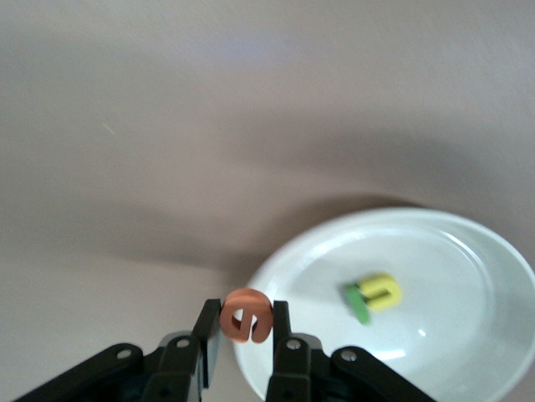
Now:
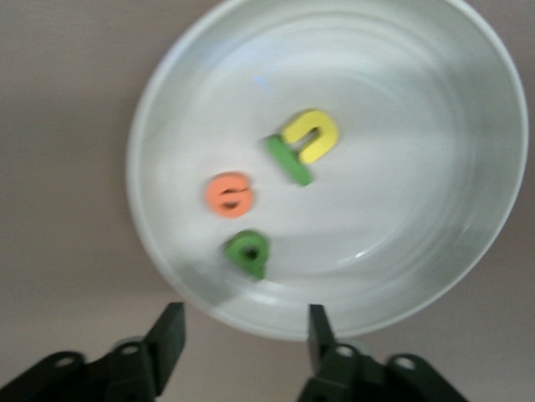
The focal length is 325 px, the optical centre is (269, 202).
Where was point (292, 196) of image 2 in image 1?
[350, 324]
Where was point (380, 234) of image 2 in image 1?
[406, 365]
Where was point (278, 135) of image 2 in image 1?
[357, 285]
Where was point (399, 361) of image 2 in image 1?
on the gripper
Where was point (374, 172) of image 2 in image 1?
[416, 323]
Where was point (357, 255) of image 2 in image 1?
hidden
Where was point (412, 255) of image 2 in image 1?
[426, 387]
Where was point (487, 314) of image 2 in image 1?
out of view
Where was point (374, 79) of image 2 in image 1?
[438, 266]
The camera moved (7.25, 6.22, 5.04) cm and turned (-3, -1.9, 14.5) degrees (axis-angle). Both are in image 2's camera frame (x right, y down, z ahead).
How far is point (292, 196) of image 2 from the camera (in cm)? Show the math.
In image 1: (350, 324)
Lens distortion: small
Corrected for the turn = (350, 324) rotated by (3, 1.9, -14.5) degrees = (386, 281)
Disparity in x = 386 - 292 = 94 px
Pixels from centre = 386 - 269 = 117 px
Depth = (focal length × move right - pixels from centre × move ahead) / disparity = (325 × 7.25 - 117 × 5.04) / 94 = (2356.25 - 589.68) / 94 = 1766.57 / 94 = 18.8 cm
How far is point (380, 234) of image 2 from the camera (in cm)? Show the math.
In image 1: (406, 365)
Lens distortion: small
Corrected for the turn = (406, 365) rotated by (3, 1.9, -14.5) degrees = (450, 307)
Disparity in y = 307 - 234 = 73 px
Pixels from centre = 307 - 202 = 105 px
Depth = (focal length × move down - pixels from centre × move ahead) / disparity = (325 × 6.22 - 105 × 5.04) / 73 = (2021.5 - 529.2) / 73 = 1492.3 / 73 = 20.4 cm
